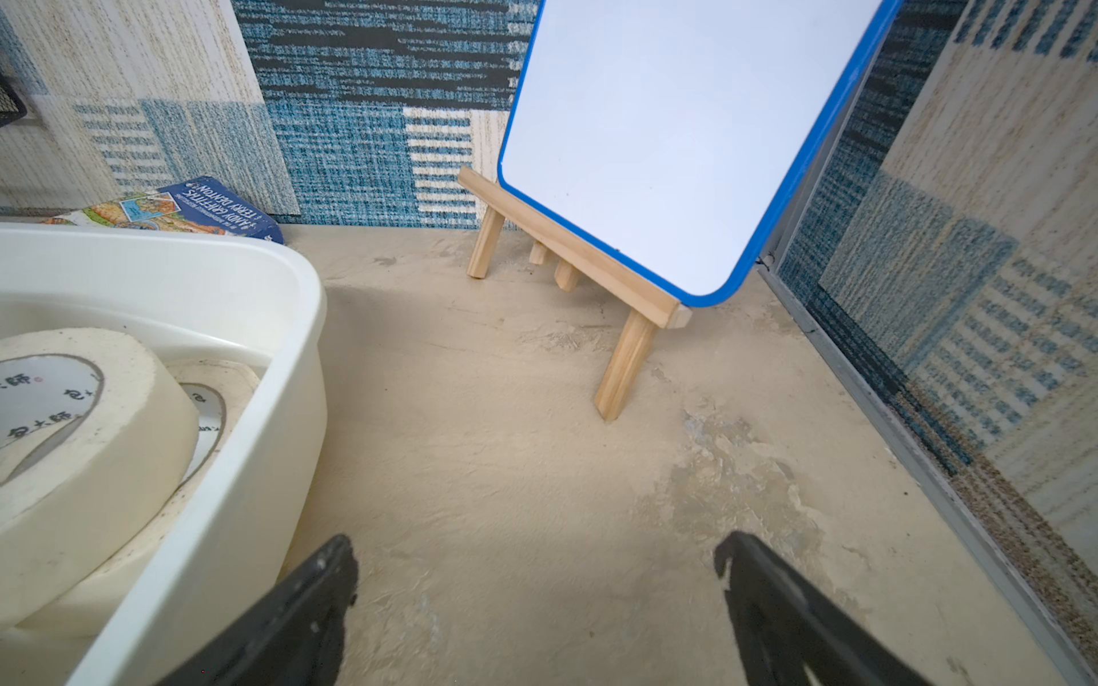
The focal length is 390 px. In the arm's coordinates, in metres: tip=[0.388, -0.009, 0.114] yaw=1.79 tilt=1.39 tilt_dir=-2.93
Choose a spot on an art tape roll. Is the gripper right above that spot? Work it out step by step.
Art tape roll: pixel (93, 482)
Going straight down, the gripper lands at: (536, 684)
Offset right in the picture ≈ -0.157 m
Offset up in the picture ≈ 0.032 m
Picture right, in the arm's axes = (cos(yaw), sin(yaw)) = (cos(1.79), sin(1.79)) = (-0.217, 0.976)
Picture up, in the arm's axes = (-sin(yaw), cos(yaw)) = (-0.976, -0.217)
Move = offset right * picture right + offset up * picture up = -0.157 * (-0.217, 0.976) + 0.032 * (-0.976, -0.217) = (0.003, -0.160) m
Target = tip + move = (0.388, -0.009) + (0.003, -0.160) = (0.391, -0.169) m
Length of the move = sqrt(0.003^2 + (-0.160)^2) = 0.160 m
Lined up (within 0.02 m)? 0.160 >= 0.02, so no
